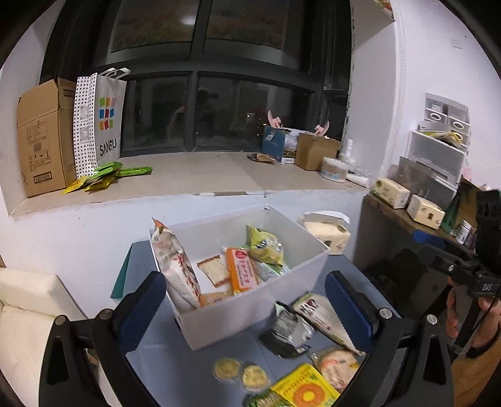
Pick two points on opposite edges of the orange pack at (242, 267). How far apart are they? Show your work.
Physical size ≈ 5.4 cm
Edges: (228, 271), (252, 265)
Size in the image = sqrt((252 - 228)^2 + (271 - 265)^2) = 25 px
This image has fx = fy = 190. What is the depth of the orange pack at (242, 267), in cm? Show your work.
Distance = focal length * physical size / size in the image = 190 * 5.4 / 25 = 41.0 cm
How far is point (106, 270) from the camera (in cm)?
47.5
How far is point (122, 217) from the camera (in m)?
0.425
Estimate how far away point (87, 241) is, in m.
0.413
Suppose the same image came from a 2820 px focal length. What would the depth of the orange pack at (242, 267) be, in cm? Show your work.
Distance = focal length * physical size / size in the image = 2820 * 5.4 / 25 = 609.1 cm
